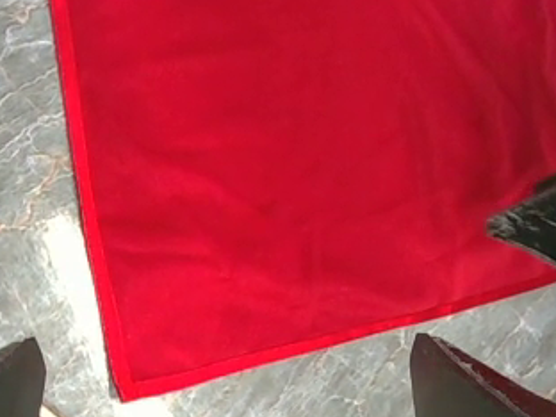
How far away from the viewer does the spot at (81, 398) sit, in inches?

13.4 in.

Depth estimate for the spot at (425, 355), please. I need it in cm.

14.0 cm.

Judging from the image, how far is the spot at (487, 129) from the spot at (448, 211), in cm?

7.0 cm.

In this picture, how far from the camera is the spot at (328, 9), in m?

0.430 m.

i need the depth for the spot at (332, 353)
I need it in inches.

17.0 in.

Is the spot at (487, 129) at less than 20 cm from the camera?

No.

